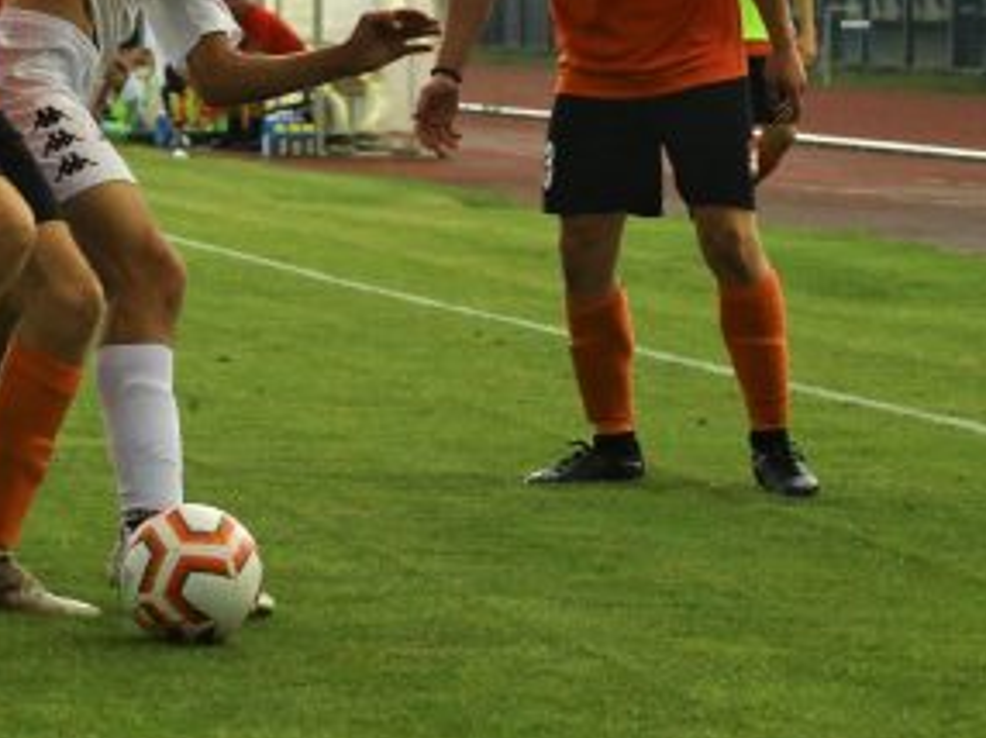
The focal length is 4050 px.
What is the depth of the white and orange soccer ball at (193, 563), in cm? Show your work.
Opposite edges: (119, 571), (264, 571)
Actual span ≈ 28.2 cm
Span in pixels = 264 − 119 = 145 px
Distance from the camera = focal length × actual span ÷ span in pixels = 4050 × 28.2 ÷ 145 = 787.7 cm
